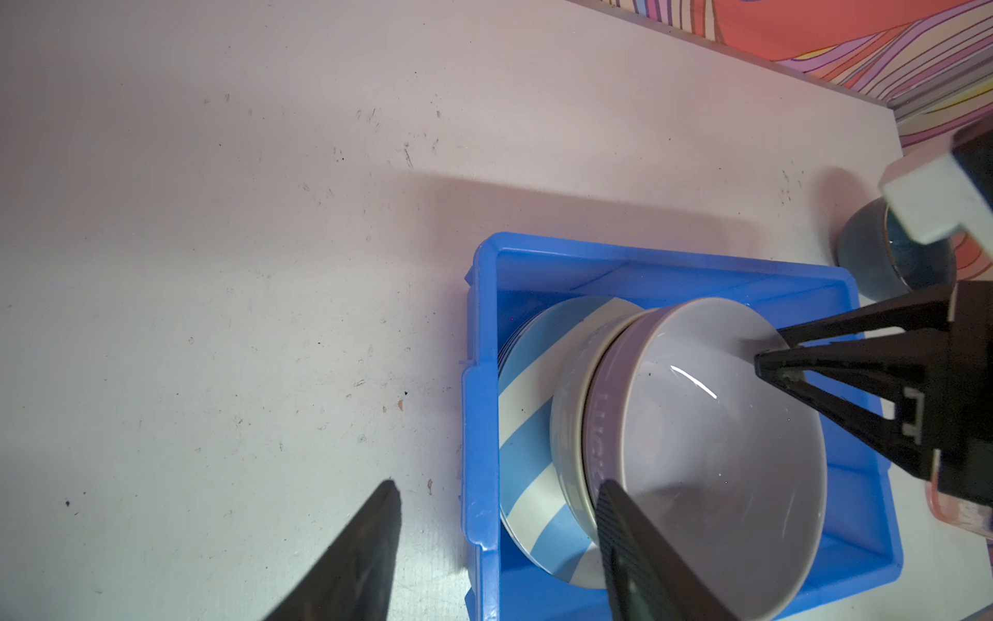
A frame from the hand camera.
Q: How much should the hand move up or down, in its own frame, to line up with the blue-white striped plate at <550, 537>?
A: down by 15.7 centimeters
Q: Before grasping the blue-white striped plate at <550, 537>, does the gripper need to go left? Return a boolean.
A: false
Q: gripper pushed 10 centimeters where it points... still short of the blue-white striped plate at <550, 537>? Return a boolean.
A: false
